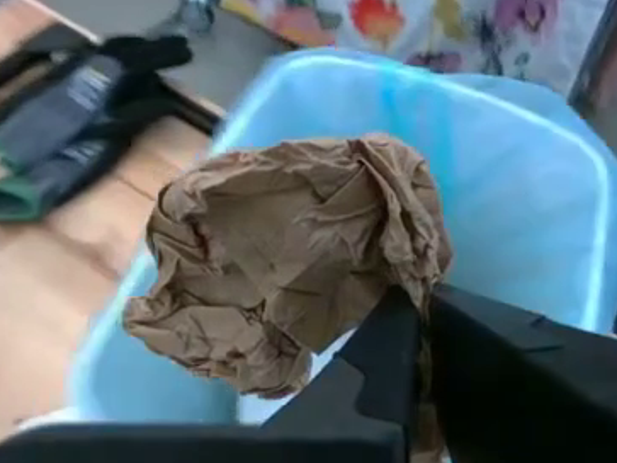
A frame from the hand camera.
the spot at x=252, y=303 distance to camera = 0.13 m
distance camera to the spot at x=55, y=104 = 0.62 m
depth to the spot at x=247, y=303 = 0.13 m
less depth (the spot at x=401, y=399 vs the spot at x=204, y=94) = The spot at x=401, y=399
the spot at x=333, y=0 camera range = 1.45 m
estimated 3D distance, the spot at x=333, y=0 to the spot at x=55, y=104 = 1.02 m
